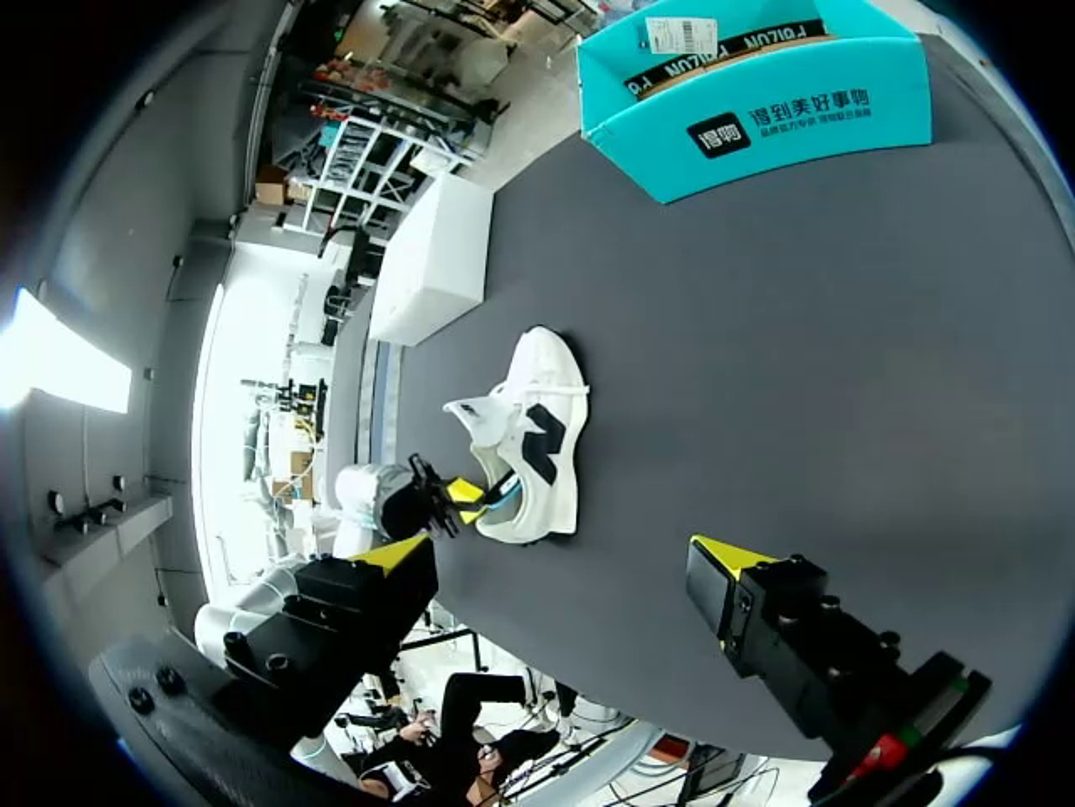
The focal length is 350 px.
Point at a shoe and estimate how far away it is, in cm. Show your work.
Pixel: (524, 427)
Edge pixels: (473, 452), (585, 421)
Span in pixels = √((585 - 473)² + (452 - 421)²) = 116 px
True span ≈ 14.9 cm
Distance from the camera = focal length · true span / span in pixels = 350 · 14.9 / 116 = 45.0 cm
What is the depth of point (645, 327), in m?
0.408
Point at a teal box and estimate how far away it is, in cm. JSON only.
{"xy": [674, 126], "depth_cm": 25.6}
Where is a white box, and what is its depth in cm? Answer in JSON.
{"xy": [430, 281], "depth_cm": 59.1}
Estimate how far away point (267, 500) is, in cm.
112.6
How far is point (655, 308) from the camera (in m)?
0.399
